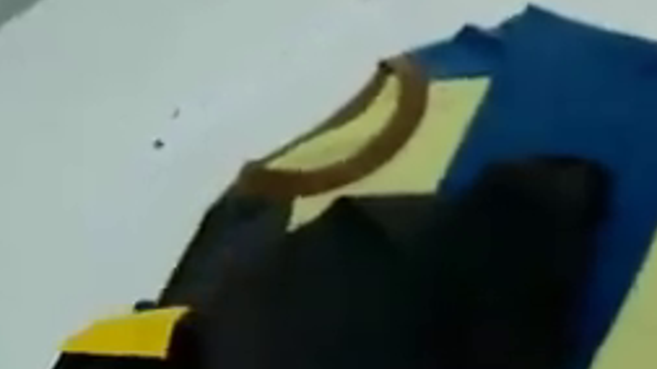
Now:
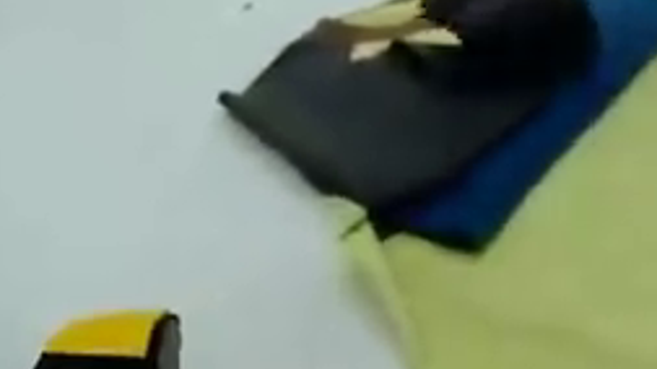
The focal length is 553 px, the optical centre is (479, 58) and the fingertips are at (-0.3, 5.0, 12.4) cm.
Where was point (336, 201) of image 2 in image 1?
out of view
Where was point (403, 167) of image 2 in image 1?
out of view
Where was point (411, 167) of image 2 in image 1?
out of view
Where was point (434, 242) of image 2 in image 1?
out of view
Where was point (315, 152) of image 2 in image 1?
out of view
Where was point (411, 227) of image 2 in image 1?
out of view
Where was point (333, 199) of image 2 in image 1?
out of view
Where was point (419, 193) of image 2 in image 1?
out of view
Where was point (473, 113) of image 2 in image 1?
[469, 311]
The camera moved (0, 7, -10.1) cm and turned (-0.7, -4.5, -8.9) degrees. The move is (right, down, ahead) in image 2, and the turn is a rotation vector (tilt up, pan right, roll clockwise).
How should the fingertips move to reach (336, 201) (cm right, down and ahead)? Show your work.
Match in image 1: out of view, so can't triangulate
Depth by eye ≈ 25.9 cm
Right of the camera ≈ -7.0 cm
Down from the camera ≈ 7.0 cm
From the fingertips = (right, down, depth) - fingertips = (-7.0, 7.0, 25.9) - (-0.3, 5.0, 12.4) = (-6.7, 2.0, 13.5) cm
Would closing now pinch that exact spot? no
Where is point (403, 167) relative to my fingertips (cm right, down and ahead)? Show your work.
Match in image 1: out of view, so can't triangulate
Depth by eye ≈ 27.8 cm
Right of the camera = (x - centre x) · depth / focal length = (403 - 479) · 27.8 / 553 = -3.8 cm
Down from the camera = (y - centre y) · depth / focal length = (167 - 58) · 27.8 / 553 = 5.5 cm
From the fingertips = (right, down, depth) - fingertips = (-3.8, 5.5, 27.8) - (-0.3, 5.0, 12.4) = (-3.5, 0.5, 15.4) cm
Would closing now pinch that exact spot? no
